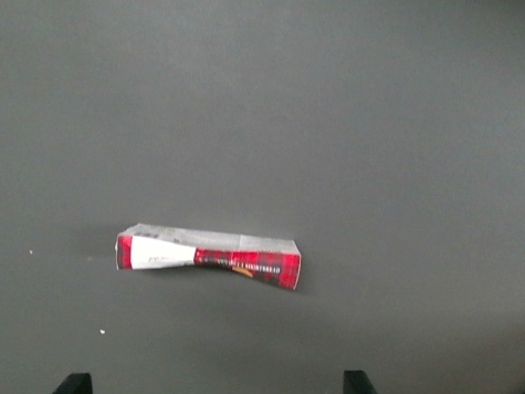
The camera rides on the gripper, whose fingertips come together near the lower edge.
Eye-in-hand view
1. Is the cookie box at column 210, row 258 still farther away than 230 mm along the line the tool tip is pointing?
yes
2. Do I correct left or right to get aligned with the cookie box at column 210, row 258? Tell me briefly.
Going by the photo, left.
